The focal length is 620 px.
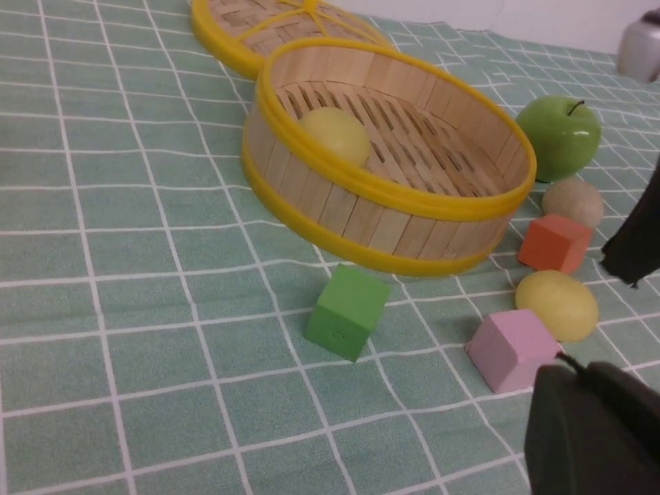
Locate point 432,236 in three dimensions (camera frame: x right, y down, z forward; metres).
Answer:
(0.067, -0.007, 0.406)

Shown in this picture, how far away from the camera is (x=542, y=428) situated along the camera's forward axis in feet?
0.348

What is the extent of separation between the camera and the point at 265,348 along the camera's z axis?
33.7 cm

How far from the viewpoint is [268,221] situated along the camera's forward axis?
0.418m

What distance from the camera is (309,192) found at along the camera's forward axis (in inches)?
15.74

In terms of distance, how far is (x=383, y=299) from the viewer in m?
0.344

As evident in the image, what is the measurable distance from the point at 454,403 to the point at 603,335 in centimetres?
16.1

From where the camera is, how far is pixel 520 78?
819 mm

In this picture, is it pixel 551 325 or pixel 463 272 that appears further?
pixel 463 272

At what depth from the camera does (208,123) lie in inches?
19.03

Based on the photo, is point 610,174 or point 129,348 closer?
point 129,348

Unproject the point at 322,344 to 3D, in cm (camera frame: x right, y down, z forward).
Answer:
(-0.4, 5.5, 35.0)

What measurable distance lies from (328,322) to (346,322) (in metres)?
0.011

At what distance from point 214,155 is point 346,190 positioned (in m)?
0.122

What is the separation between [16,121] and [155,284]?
16.4 cm

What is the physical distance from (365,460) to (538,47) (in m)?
0.823

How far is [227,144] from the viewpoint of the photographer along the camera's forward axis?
0.470 meters

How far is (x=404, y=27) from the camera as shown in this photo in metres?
0.818

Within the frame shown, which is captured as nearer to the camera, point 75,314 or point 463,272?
point 75,314

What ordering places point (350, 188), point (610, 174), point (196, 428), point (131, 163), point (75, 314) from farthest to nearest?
point (610, 174)
point (131, 163)
point (350, 188)
point (75, 314)
point (196, 428)

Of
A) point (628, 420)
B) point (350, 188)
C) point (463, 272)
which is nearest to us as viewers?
point (628, 420)

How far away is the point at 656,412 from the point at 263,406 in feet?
0.778

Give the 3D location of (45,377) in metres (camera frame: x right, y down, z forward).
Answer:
(-0.129, 0.059, 0.284)
